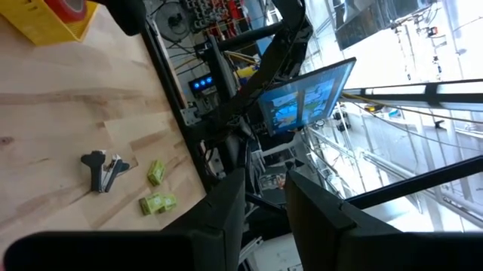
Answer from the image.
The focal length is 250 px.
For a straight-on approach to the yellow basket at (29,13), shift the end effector 10 inches left and 4 inches up.
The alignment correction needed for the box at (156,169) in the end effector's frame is 7 inches left and 7 inches down.
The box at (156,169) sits 16 inches from the gripper's fingertips.
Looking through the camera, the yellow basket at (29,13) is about 11 inches away.
